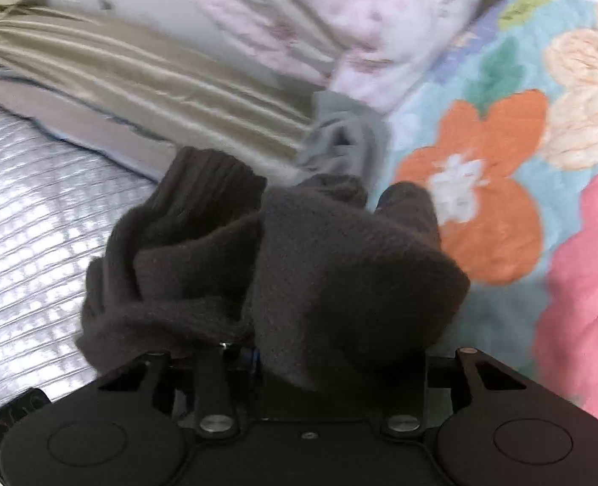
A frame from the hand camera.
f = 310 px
the beige curtain at x=145, y=72 depth (from camera) (cm): 85
depth at the floral bedspread at x=527, y=178 (cm): 14
depth diff the spot at pixel x=52, y=181 - the spot at pixel x=503, y=232 (cm): 68
the spot at pixel x=150, y=180 distance to camera (cm): 100
point-to-point distance the beige curtain at x=145, y=72–the floral bedspread at x=527, y=178 (cm): 109
the spot at pixel x=487, y=165 range from camera (cm): 18
the spot at pixel x=106, y=58/the spot at pixel x=513, y=184 closer to camera: spot at pixel x=513, y=184
